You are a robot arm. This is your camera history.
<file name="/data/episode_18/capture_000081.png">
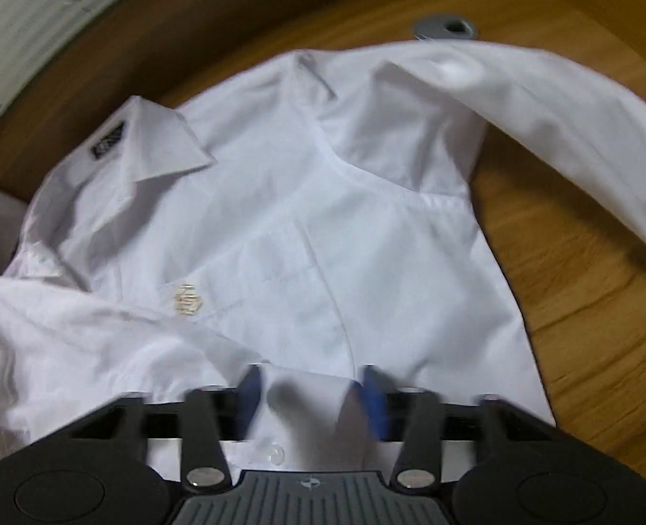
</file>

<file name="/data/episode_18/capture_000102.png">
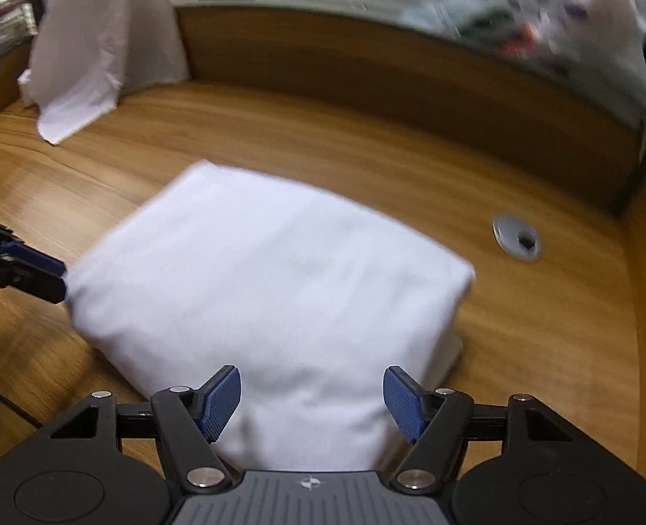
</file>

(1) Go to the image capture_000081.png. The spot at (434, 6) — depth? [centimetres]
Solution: 25.1 centimeters
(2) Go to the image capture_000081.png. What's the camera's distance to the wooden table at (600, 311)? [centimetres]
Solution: 12.9 centimeters
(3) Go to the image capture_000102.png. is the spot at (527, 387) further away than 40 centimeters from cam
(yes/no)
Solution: no
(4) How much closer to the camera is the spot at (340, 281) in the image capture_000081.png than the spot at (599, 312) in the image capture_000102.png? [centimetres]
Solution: 9.9 centimeters
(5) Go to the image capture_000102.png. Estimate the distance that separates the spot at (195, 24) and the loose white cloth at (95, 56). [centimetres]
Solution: 17.7 centimeters
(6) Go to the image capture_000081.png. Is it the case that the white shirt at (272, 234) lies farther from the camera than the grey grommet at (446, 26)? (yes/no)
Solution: no
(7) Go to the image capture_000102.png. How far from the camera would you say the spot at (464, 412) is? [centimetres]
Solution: 8.0 centimeters
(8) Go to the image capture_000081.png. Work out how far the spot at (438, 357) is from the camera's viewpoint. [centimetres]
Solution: 14.1 centimeters
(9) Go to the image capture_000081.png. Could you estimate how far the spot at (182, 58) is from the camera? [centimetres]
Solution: 31.0 centimeters
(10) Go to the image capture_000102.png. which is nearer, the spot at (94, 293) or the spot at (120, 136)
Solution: the spot at (94, 293)
